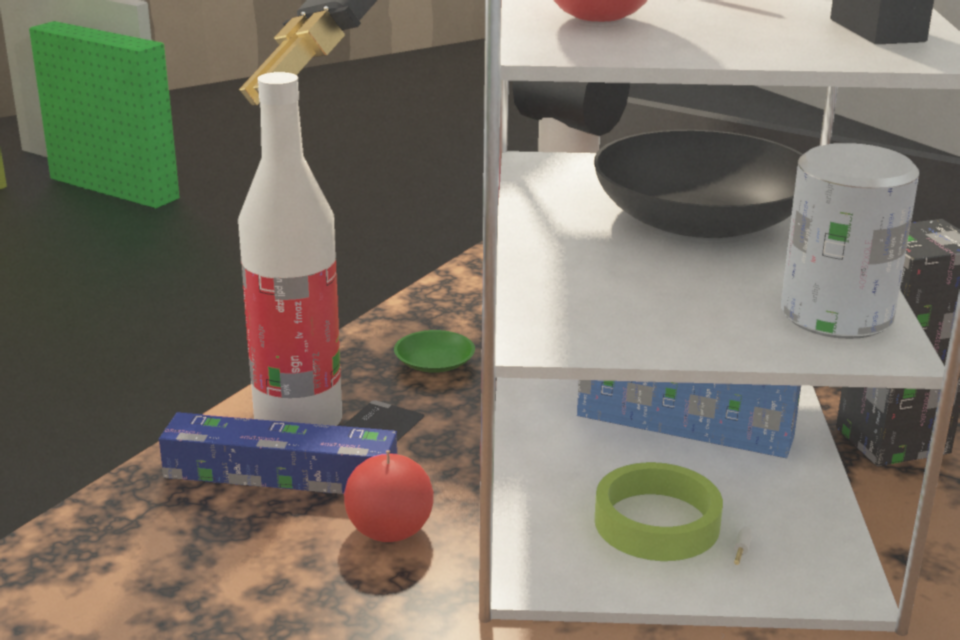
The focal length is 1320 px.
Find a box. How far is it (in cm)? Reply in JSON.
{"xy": [268, 452], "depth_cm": 102.9}
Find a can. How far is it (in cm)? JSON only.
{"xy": [848, 239], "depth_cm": 81.7}
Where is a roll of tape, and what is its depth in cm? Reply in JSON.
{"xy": [658, 536], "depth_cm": 94.0}
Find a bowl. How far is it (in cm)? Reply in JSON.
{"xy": [434, 350], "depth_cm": 124.5}
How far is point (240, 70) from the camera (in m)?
4.495
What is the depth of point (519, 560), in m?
0.949
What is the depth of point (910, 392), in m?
1.054
